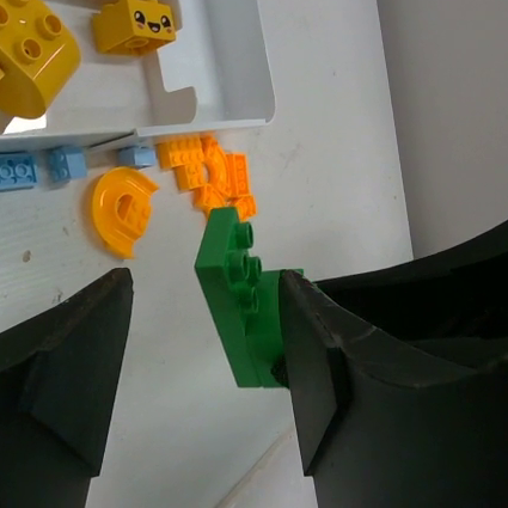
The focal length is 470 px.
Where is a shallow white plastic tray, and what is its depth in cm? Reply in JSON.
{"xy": [207, 83], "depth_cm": 33.3}
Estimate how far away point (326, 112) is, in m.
0.485
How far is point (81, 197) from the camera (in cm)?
24.9
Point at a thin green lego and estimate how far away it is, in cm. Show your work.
Pixel: (242, 293)
Opposite edges: (214, 209), (279, 385)
Span in the image = √((279 - 214)² + (385 - 209)²) = 188 px
Physical span ≈ 6.7 cm
Distance from the camera = focal length · physical span / span in the image = 470 · 6.7 / 188 = 16.8 cm
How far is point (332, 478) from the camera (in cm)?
8.3
